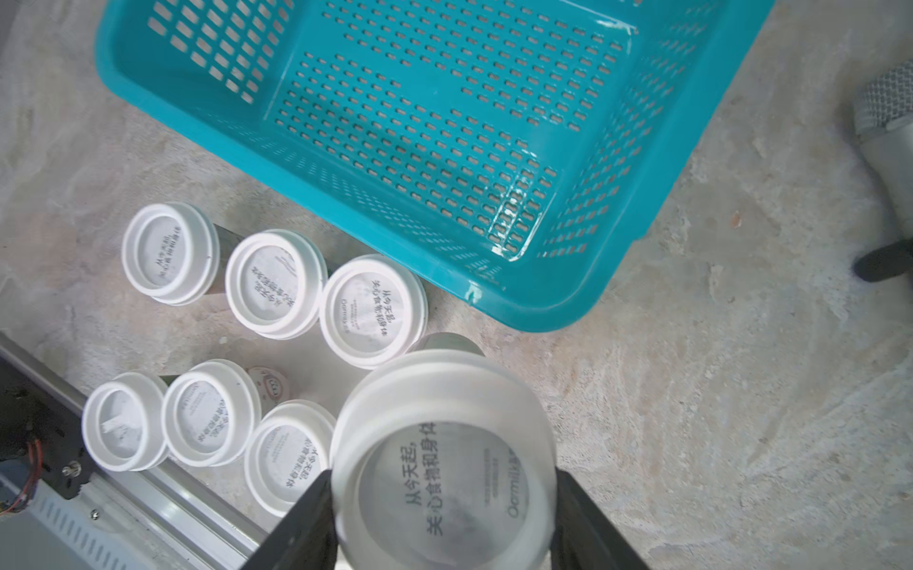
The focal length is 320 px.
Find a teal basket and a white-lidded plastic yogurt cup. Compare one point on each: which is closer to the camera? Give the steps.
Teal basket: pixel (486, 133), depth ≈ 26.7 cm
White-lidded plastic yogurt cup: pixel (277, 266), depth ≈ 22.7 cm
Compare the depths: 22.7 < 26.7
Answer: white-lidded plastic yogurt cup
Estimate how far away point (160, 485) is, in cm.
32.9
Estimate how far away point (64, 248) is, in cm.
36.2
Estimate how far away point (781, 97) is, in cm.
22.8
